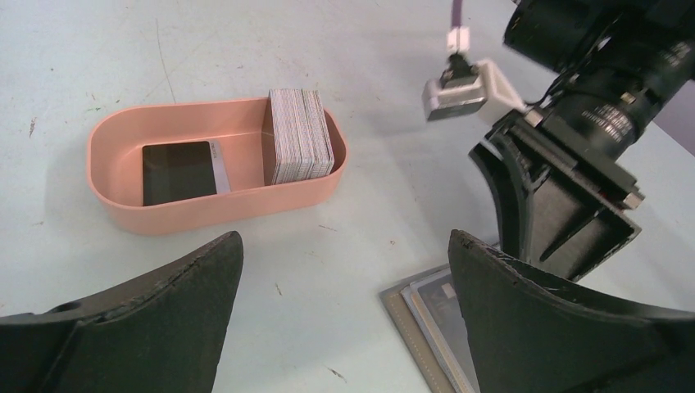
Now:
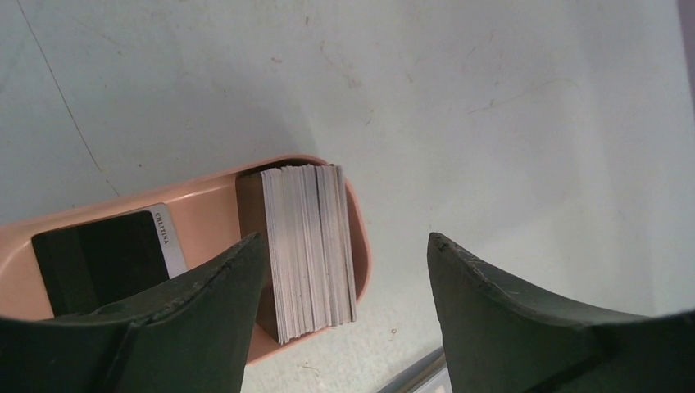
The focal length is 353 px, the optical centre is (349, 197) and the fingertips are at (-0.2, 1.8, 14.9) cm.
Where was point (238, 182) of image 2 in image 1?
[262, 130]
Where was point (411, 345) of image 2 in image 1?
[412, 256]
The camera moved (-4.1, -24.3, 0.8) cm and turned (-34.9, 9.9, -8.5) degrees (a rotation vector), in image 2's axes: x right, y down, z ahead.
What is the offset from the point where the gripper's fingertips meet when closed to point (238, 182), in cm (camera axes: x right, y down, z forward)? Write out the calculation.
In image 1: (262, 130)
Lens distortion: small
With the camera's turn undone = (262, 130) rotated by (34.9, -9.9, 8.5) degrees = (175, -212)
Shift in y = -212 - 182 = -394 px
Pixels from centre = -212 - 197 = -409 px
Depth = (focal length * move down - pixels from centre * move ahead) / shift = (353 * (-24.3) - (-409) * 0.8) / (-394) = (-8577.9 - (-327.2)) / (-394) = -8250.7 / (-394) = 20.9 cm
Right of the camera = (x - centre x) * depth / focal length = (238 - 349) * 20.9 / 353 = -6.6 cm
Down from the camera = (y - centre y) * depth / focal length = (182 - 197) * 20.9 / 353 = -0.9 cm
From the fingertips = (right, down, depth) - fingertips = (-6.6, -0.9, 20.9) - (-0.2, 1.8, 14.9) = (-6.4, -2.7, 6.0) cm
If I closed now, would that point be between the fingertips? no
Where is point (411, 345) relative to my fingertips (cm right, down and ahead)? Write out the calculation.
In image 1: (412, 256)
Lens distortion: small
With the camera's turn undone = (412, 256) rotated by (34.9, -9.9, 8.5) degrees = (358, 35)
Shift in y = 35 - 345 = -310 px
Pixels from centre = 35 - 197 = -162 px
Depth = (focal length * move down - pixels from centre * move ahead) / shift = (353 * (-24.3) - (-162) * 0.8) / (-310) = (-8577.9 - (-129.6)) / (-310) = -8448.3 / (-310) = 27.3 cm
Right of the camera = (x - centre x) * depth / focal length = (411 - 349) * 27.3 / 353 = 4.8 cm
Down from the camera = (y - centre y) * depth / focal length = (345 - 197) * 27.3 / 353 = 11.4 cm
From the fingertips = (right, down, depth) - fingertips = (4.8, 11.4, 27.3) - (-0.2, 1.8, 14.9) = (5.0, 9.6, 12.4) cm
If I closed now, would that point be between the fingertips? no
